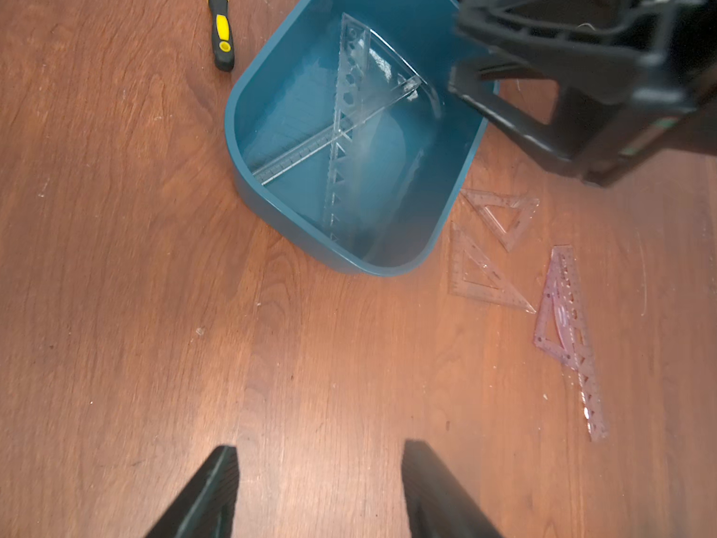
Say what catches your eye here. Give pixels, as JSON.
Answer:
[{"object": "storage box", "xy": [367, 269]}]

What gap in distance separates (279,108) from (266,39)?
63mm

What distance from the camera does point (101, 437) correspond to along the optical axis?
0.603 ft

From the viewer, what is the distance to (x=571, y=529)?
349mm

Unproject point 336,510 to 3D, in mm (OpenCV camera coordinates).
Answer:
(-18, 175, 244)

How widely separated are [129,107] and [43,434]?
0.212 metres

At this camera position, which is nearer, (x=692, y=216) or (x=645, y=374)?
(x=645, y=374)

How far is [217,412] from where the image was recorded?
0.216 m

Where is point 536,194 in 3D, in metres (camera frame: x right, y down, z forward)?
(0.207, -0.082, 0.401)

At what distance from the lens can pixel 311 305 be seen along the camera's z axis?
259 millimetres

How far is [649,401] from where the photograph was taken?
0.439 meters

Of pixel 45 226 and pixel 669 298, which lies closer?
pixel 45 226

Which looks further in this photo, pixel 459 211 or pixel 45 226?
pixel 459 211

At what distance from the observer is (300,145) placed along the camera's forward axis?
0.883ft

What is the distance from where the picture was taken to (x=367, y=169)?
0.296 m

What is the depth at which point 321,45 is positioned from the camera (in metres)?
0.291

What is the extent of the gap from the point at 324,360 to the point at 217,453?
17.6 cm

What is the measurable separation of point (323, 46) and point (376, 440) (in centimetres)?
33.1
